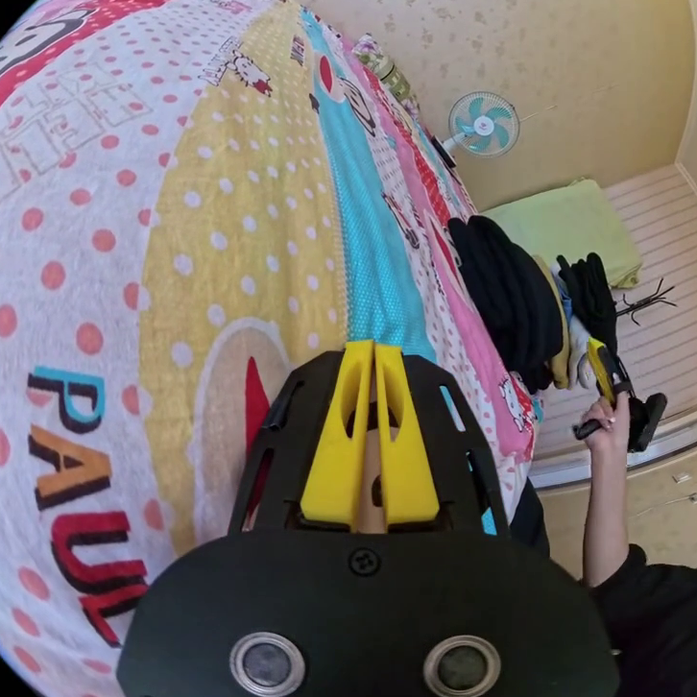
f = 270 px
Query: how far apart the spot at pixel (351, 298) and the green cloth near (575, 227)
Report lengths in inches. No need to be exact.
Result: distance from the spot at pixel (351, 298) to the green cloth near (575, 227) is roughly 83 inches
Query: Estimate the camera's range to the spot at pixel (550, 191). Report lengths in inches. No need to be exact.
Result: The estimated depth of the spot at pixel (550, 191) from the camera is 57 inches.
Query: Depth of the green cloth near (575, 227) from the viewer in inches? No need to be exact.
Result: The picture puts the green cloth near (575, 227) at a depth of 53 inches.
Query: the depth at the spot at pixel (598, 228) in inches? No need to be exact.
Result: In camera coordinates, the spot at pixel (598, 228) has a depth of 49 inches.
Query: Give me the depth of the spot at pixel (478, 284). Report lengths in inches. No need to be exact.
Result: Measured from the camera, the spot at pixel (478, 284) is 17 inches away.
